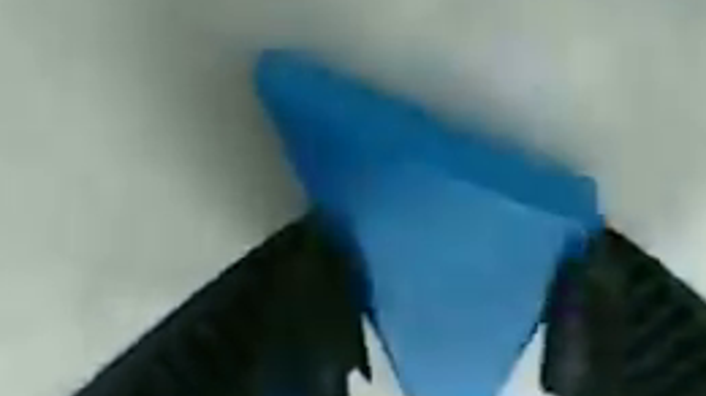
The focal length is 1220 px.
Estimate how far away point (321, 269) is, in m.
0.112
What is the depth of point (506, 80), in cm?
11.3
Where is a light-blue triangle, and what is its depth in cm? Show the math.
Pixel: (446, 221)
Edges: (357, 259), (557, 161)
Apparent size = √((557 − 357)² + (259 − 161)²) = 223 px
Real size ≈ 2.1 cm
Depth = focal length × real size / apparent size = 1220 × 2.1 / 223 = 11.5 cm
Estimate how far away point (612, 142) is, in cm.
11.5
